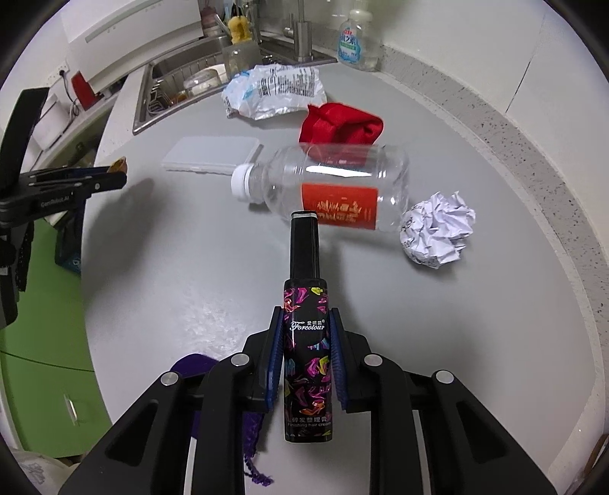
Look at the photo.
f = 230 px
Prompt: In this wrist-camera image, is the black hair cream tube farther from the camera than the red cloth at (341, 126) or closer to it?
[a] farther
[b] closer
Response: [b]

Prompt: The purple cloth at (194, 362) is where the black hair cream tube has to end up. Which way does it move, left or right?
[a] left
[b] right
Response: [a]

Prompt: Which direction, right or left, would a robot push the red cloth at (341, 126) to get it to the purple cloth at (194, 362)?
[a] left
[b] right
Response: [a]

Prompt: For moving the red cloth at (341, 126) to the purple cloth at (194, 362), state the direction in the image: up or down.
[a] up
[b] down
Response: [b]

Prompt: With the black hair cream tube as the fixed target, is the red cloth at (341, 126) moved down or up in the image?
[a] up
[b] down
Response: [b]

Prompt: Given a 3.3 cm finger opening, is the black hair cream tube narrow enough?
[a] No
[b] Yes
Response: [b]

